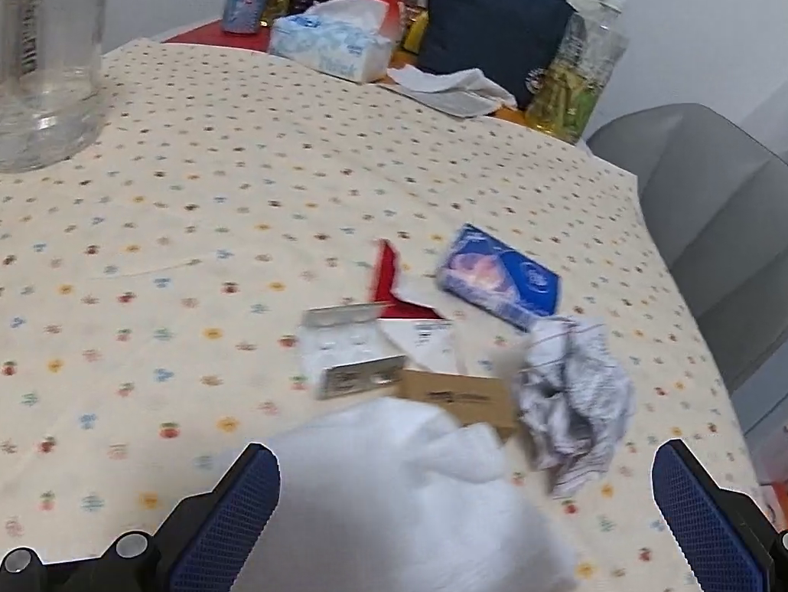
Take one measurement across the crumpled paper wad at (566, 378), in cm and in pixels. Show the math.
Real span ≈ 7.6 cm
Edges: (544, 317), (602, 473)
Span in the image = sqrt((602 - 544)^2 + (473 - 317)^2) = 166 px
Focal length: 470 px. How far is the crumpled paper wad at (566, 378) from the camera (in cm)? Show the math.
Depth = focal length * real span / span in the image = 470 * 7.6 / 166 = 21.5 cm
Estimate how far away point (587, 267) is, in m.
0.376
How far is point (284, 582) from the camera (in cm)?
10.8
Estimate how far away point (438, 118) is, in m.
0.508
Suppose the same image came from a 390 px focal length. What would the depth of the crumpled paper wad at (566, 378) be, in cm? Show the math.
Depth = focal length * real span / span in the image = 390 * 7.6 / 166 = 17.9 cm
